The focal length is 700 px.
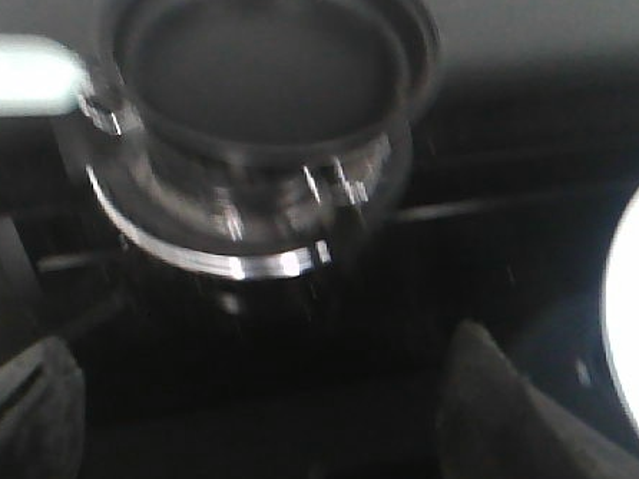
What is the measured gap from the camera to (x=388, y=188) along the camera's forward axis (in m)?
0.393

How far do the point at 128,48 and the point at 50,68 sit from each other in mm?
64

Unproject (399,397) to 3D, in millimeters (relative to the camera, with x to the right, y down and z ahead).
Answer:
(37, 74, 334)

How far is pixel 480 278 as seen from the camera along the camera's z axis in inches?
14.81

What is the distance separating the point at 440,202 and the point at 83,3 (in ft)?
0.890

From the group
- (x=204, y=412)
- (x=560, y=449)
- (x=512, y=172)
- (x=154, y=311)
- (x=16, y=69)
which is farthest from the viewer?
(x=512, y=172)

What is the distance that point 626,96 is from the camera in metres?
0.459

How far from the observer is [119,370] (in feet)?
1.065

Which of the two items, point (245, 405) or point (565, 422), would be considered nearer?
point (565, 422)

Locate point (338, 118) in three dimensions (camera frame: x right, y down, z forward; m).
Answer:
(0.009, -0.057, 0.334)

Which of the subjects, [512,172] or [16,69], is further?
[512,172]

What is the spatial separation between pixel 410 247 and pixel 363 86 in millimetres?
90

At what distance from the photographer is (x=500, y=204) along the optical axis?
15.94 inches

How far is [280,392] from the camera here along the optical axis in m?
0.328

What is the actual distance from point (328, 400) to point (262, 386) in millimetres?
31

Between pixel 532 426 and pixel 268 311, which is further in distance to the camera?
pixel 268 311

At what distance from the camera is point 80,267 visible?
353 mm

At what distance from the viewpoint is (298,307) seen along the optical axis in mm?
354

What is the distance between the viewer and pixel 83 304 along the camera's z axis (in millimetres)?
341

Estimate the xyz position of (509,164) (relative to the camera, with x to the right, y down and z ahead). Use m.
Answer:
(0.111, -0.044, 0.422)

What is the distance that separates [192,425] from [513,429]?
0.785ft

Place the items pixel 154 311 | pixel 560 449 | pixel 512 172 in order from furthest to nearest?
1. pixel 512 172
2. pixel 154 311
3. pixel 560 449

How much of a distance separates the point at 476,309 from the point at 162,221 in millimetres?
167
